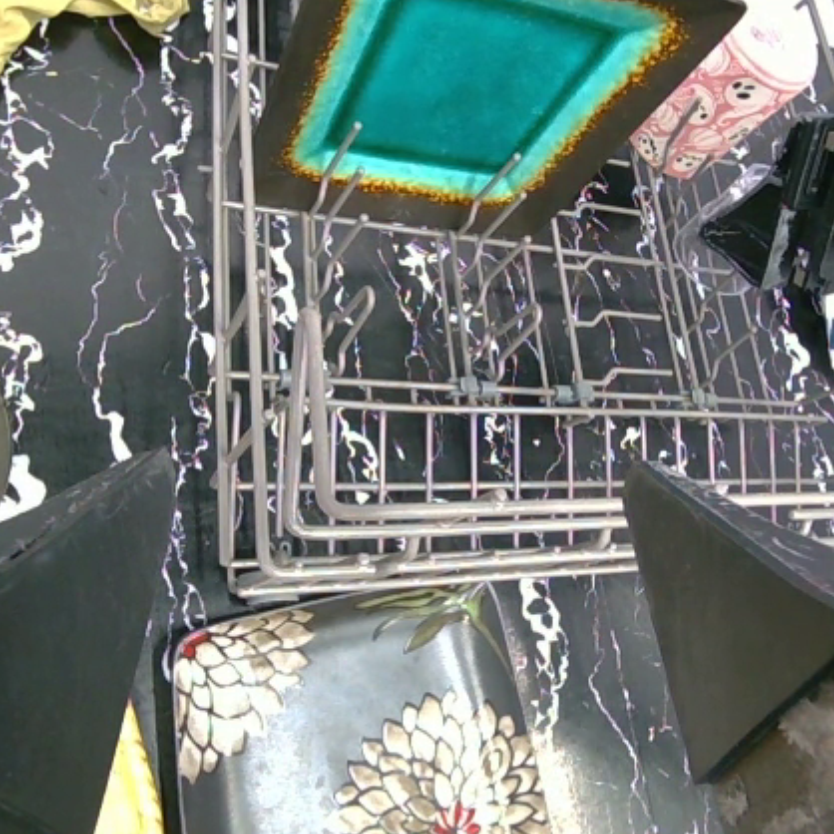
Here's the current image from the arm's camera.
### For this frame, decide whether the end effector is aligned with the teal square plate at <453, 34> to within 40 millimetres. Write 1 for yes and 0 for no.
0

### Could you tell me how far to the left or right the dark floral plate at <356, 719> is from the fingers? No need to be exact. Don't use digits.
left: thirty-one millimetres

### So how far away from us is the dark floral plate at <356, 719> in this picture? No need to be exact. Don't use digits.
four hundred thirty-three millimetres

